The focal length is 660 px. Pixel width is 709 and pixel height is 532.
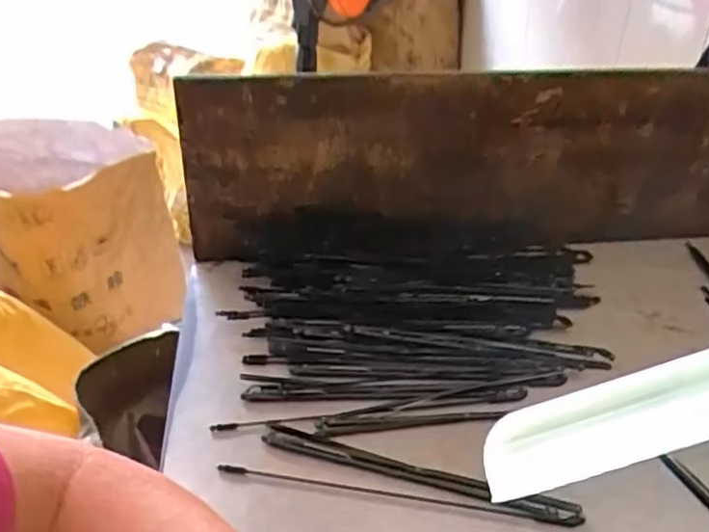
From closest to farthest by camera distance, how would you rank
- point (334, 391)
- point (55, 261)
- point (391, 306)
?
point (334, 391) < point (391, 306) < point (55, 261)

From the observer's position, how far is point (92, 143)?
3.529 feet

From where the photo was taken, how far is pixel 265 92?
19.61 inches

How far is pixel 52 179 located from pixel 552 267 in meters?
0.92

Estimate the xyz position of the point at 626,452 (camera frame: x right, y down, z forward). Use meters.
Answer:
(0.059, 0.040, 0.143)

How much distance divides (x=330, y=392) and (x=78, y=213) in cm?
70.2

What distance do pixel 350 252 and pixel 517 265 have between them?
0.13 m

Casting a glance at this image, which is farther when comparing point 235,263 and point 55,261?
point 55,261

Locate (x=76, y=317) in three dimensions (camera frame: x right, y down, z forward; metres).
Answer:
(-0.448, 0.083, 1.054)

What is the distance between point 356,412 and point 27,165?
0.95 meters

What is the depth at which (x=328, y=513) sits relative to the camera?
1.192ft

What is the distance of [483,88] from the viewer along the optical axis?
0.49 metres

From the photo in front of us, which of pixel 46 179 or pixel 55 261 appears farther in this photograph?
pixel 46 179

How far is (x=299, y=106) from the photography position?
1.629 feet

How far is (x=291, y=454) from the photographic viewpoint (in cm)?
39.4

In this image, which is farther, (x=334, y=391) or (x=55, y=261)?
(x=55, y=261)

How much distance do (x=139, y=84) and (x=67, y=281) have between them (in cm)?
102.7

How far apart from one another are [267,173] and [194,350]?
0.15 m

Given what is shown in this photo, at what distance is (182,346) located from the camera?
18.69 inches

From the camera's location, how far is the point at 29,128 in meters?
1.08

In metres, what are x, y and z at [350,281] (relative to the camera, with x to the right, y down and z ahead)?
(-0.003, 0.012, 0.493)

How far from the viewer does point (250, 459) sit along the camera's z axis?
1.276 ft

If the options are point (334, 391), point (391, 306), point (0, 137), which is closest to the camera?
point (334, 391)
